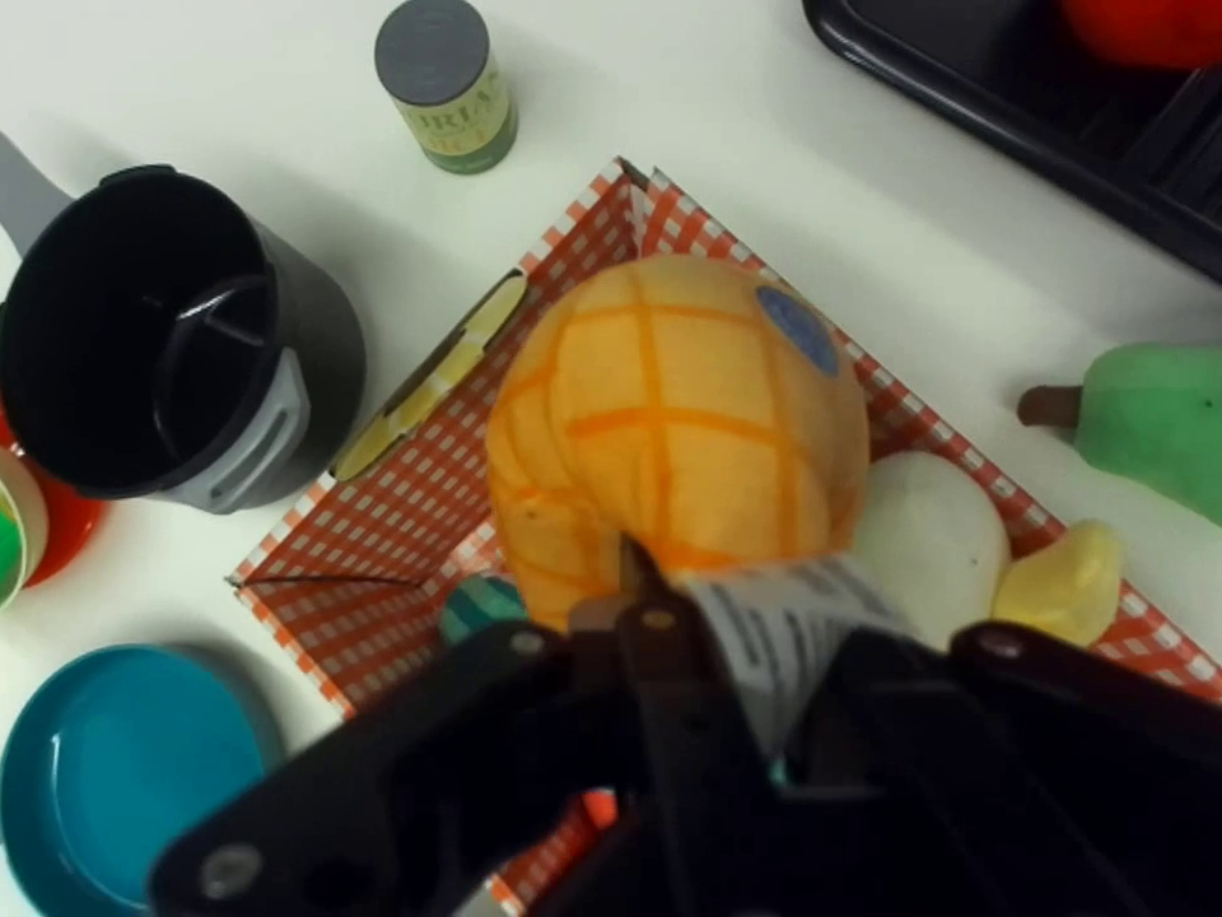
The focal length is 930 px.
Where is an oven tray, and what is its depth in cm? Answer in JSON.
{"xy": [1090, 178], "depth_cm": 32.3}
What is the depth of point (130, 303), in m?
0.370
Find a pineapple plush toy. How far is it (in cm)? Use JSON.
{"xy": [695, 422], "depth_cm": 13.7}
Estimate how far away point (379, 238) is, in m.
0.393
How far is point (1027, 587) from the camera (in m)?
0.244
